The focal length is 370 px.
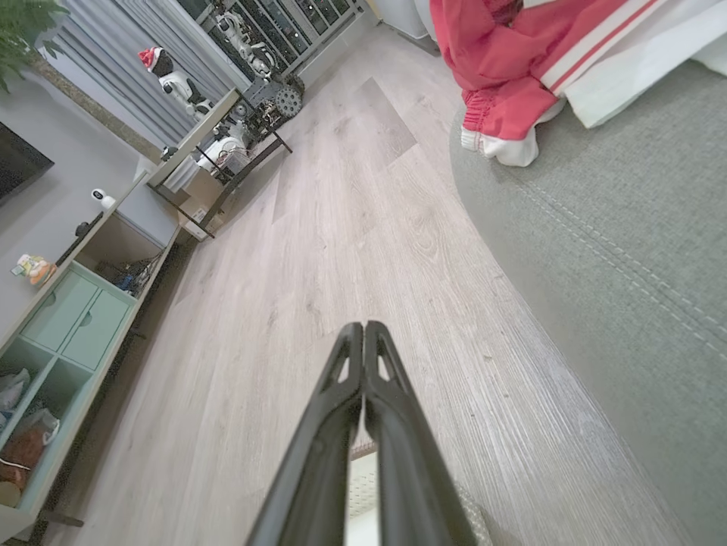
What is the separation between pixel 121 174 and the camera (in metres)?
2.743

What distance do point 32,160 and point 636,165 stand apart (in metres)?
2.989

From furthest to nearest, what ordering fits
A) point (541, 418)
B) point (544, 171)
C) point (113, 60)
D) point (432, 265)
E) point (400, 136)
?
1. point (113, 60)
2. point (400, 136)
3. point (432, 265)
4. point (541, 418)
5. point (544, 171)

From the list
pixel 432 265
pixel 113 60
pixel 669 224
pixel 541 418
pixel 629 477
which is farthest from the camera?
pixel 113 60

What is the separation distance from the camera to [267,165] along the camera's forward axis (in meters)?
2.621

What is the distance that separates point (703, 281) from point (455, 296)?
0.585m

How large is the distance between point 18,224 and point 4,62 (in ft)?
4.432

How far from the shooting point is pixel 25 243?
6.315ft

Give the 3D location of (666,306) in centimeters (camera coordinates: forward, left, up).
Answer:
(19.1, -15.4, -1.7)

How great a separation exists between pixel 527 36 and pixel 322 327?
822 mm

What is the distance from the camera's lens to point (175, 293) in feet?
6.993

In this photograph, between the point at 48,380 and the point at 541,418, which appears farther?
the point at 48,380

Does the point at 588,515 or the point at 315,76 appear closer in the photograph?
the point at 588,515

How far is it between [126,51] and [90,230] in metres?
2.039

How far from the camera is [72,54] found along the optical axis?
2980mm

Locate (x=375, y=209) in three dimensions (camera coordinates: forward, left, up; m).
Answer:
(1.215, -0.039, 0.202)

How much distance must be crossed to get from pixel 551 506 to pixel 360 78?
8.260ft

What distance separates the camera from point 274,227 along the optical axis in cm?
173.2

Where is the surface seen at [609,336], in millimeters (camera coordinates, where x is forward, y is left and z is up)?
(221, -144, -37)

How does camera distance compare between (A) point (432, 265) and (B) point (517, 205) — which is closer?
(B) point (517, 205)

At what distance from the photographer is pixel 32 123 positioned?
94.74 inches

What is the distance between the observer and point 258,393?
1.001 meters

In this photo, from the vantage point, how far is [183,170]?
7.583ft
